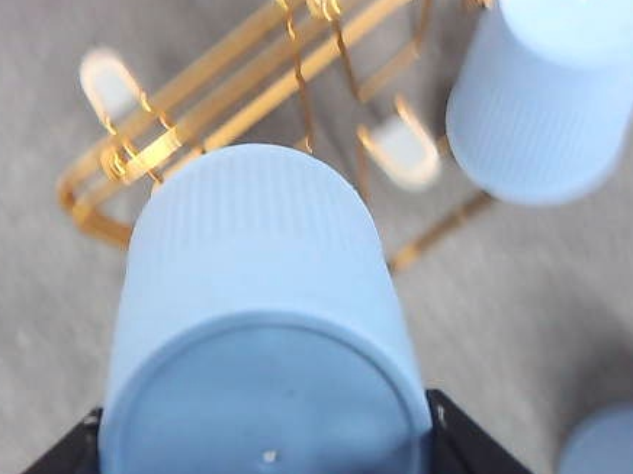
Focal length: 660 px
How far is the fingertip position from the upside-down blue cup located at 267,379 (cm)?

2.2 centimeters

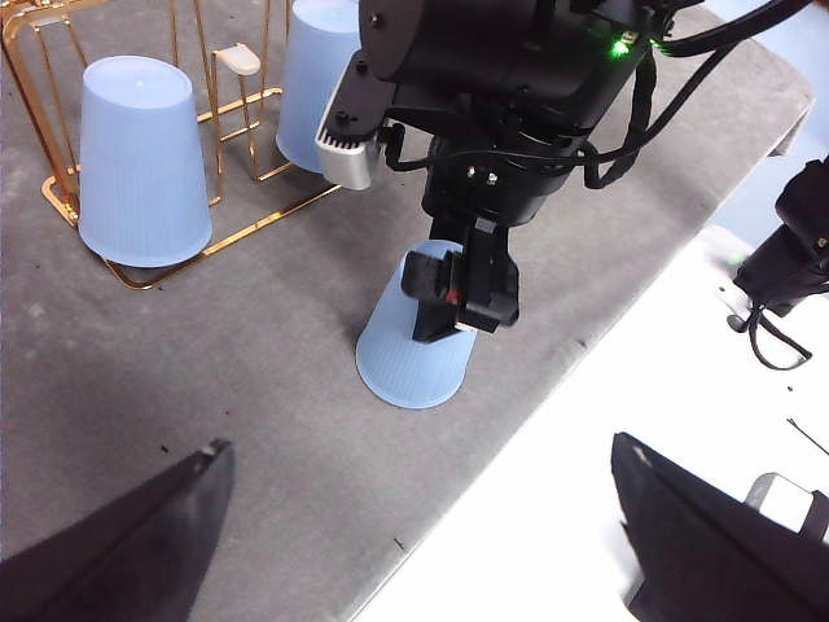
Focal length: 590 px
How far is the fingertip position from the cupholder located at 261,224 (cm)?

39.7 centimeters

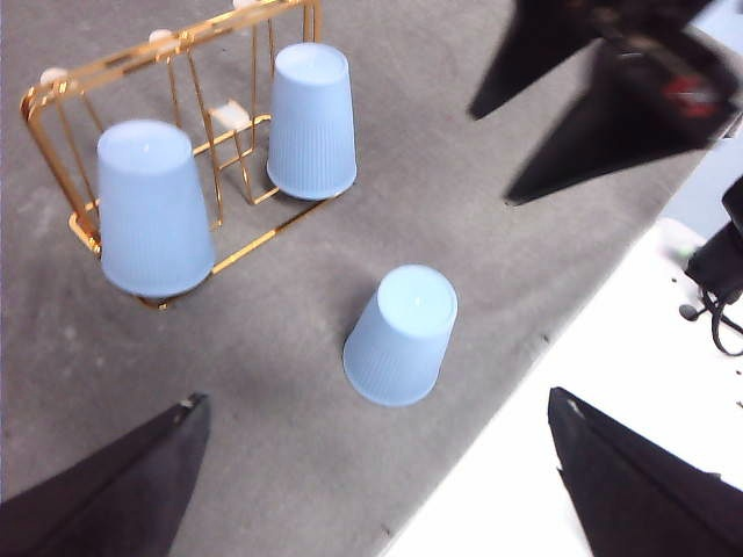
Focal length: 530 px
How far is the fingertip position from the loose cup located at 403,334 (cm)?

20.7 centimeters

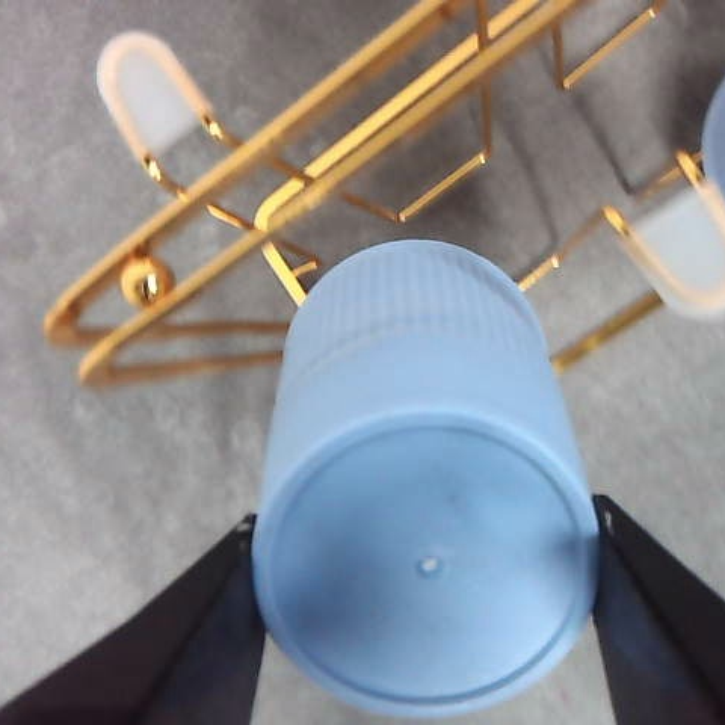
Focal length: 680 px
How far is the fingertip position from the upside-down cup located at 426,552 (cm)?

1.5 centimeters

